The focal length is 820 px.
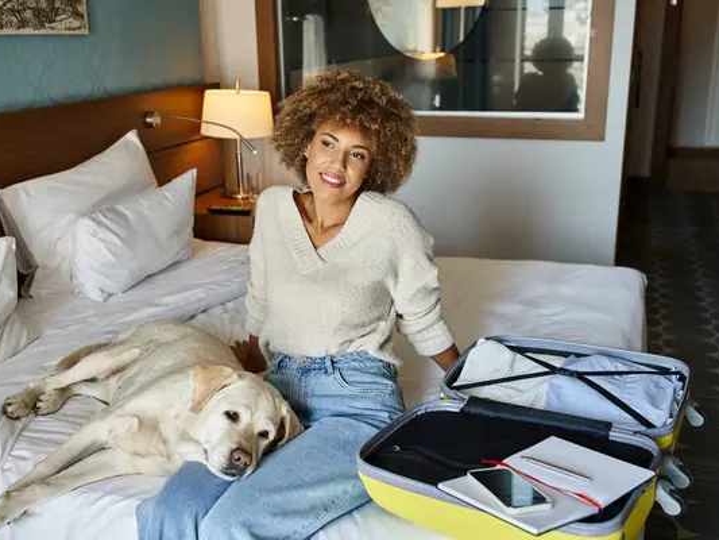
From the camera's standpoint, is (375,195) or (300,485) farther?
(375,195)

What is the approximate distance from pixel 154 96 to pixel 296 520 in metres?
2.34

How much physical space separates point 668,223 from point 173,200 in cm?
416

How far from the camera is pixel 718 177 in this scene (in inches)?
276

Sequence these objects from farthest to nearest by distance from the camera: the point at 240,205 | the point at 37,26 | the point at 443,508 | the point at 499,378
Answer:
the point at 240,205, the point at 37,26, the point at 499,378, the point at 443,508

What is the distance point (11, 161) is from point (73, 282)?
437 millimetres

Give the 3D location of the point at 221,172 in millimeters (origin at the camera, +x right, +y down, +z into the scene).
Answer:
(-675, -480, 4035)

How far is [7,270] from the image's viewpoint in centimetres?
216

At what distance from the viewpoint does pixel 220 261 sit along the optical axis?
289cm

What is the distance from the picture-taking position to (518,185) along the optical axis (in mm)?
3870

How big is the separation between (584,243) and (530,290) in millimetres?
1242

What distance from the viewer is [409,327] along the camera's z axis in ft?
6.07

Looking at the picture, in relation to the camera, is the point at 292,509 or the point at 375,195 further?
the point at 375,195

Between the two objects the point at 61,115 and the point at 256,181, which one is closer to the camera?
the point at 61,115

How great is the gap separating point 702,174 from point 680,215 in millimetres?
1123

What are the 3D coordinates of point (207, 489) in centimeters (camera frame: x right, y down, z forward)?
(-27, 40, 148)

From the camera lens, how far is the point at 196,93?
12.2 feet

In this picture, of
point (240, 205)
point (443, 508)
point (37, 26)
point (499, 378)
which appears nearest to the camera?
point (443, 508)

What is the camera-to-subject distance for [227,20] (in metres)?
4.04

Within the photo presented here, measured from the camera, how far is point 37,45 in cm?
276

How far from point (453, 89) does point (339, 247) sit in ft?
7.89

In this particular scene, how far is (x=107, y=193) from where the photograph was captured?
2.73 metres

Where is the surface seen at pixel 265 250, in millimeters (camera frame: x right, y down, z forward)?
(-217, -45, 1894)
